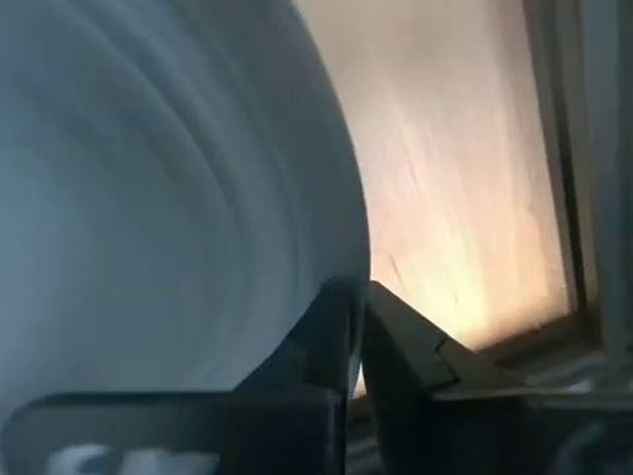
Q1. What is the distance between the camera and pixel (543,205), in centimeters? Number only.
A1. 12.5

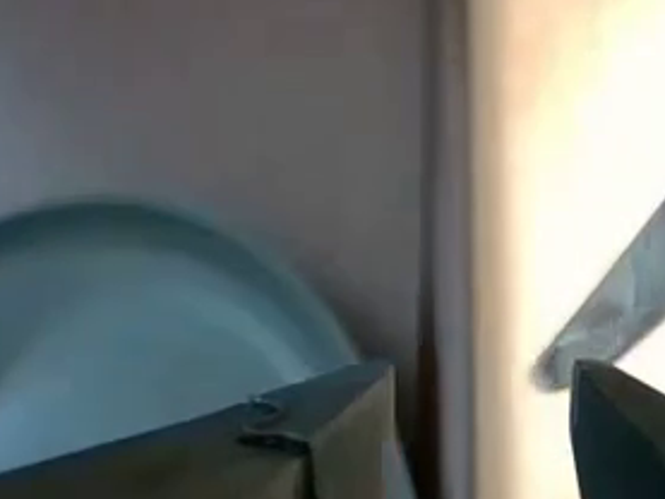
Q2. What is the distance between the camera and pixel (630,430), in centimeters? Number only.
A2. 8.0

